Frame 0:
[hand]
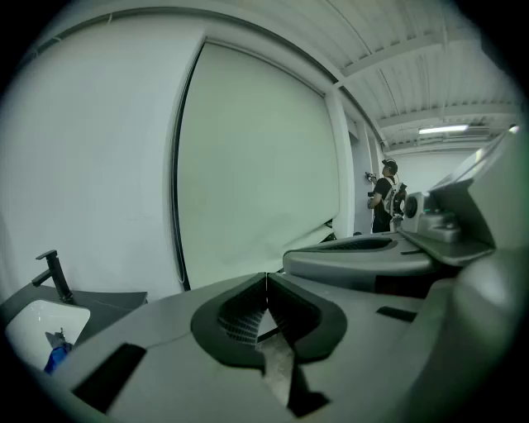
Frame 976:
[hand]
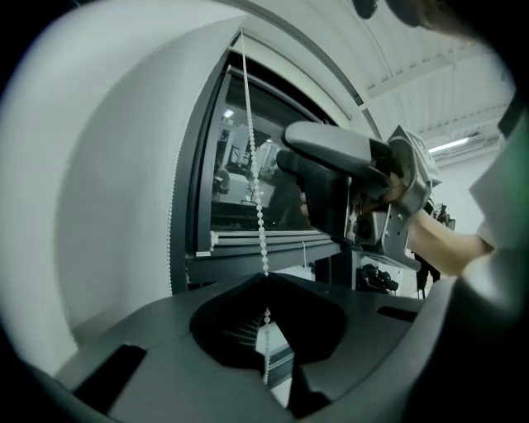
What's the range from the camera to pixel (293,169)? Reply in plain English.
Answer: 5.4 inches, roughly.
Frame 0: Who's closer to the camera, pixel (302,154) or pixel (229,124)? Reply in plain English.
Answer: I'd say pixel (229,124).
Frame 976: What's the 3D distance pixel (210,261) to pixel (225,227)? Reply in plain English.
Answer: About 3.6 inches, straight-line.
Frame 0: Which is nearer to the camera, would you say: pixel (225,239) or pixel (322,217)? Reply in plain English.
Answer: Pixel (225,239) is closer.
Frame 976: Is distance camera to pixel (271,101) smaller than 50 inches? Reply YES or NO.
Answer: YES
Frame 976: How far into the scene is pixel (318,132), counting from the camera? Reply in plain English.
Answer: 3.4 inches.
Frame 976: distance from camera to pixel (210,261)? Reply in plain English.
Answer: It's 10.4 inches away.
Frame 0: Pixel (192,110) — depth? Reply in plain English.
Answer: I'd say 20.3 inches.
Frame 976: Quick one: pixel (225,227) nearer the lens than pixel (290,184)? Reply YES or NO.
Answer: YES
